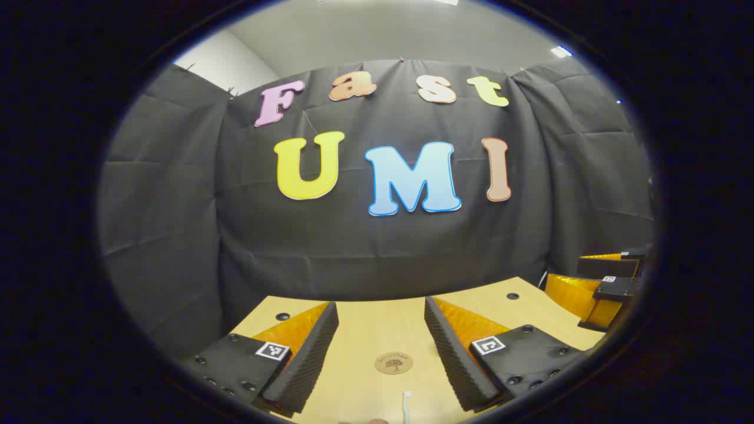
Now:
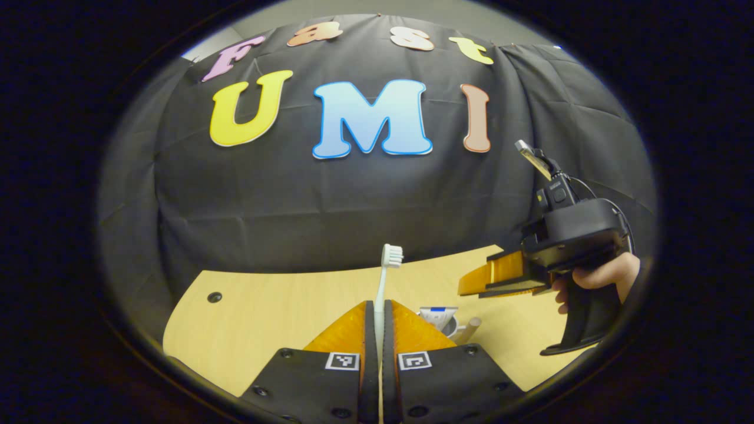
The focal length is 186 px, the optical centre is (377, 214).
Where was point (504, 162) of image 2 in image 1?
[524, 204]
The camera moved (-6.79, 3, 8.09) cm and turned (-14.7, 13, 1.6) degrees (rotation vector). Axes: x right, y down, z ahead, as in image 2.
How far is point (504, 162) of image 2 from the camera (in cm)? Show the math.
Match in image 1: (524, 204)
Lens distortion: too large to triangulate
Depth by eye ~ 68.1 cm
